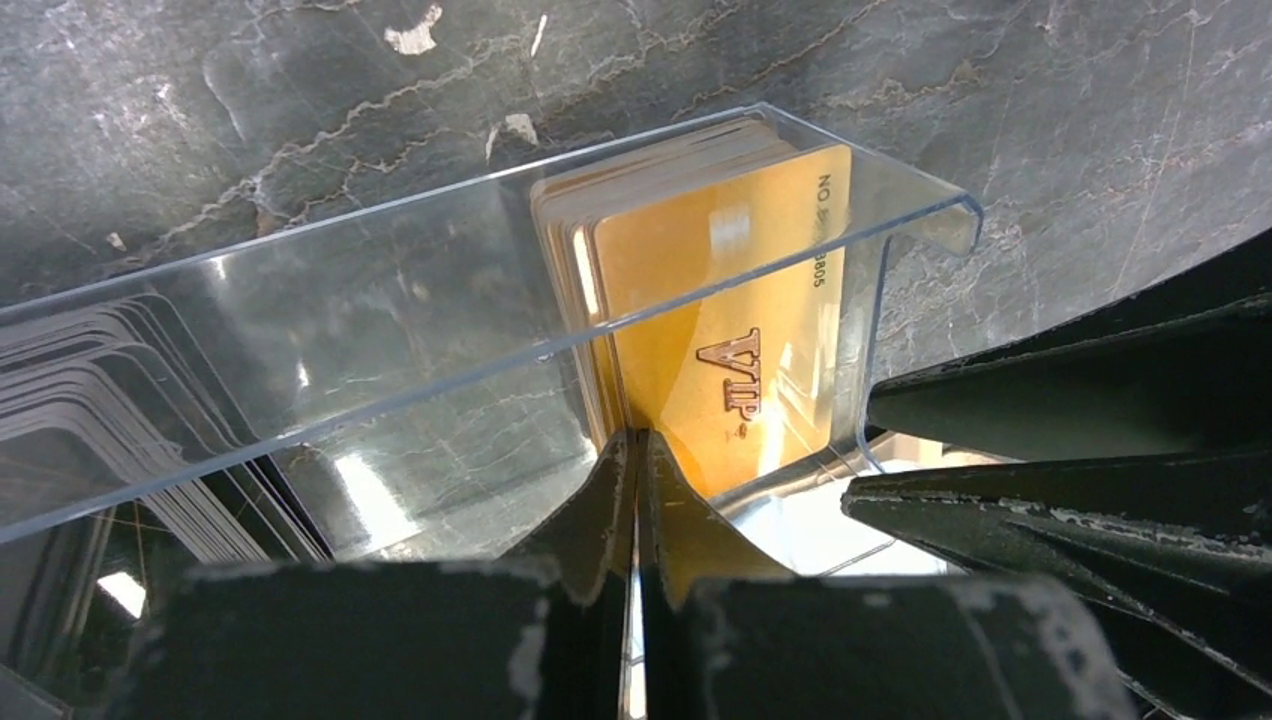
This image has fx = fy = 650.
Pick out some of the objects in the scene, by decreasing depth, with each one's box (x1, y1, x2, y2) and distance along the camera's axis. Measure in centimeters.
- gold plastic card: [531, 120, 852, 496], 14.7 cm
- clear plastic tray: [0, 105, 982, 542], 14.7 cm

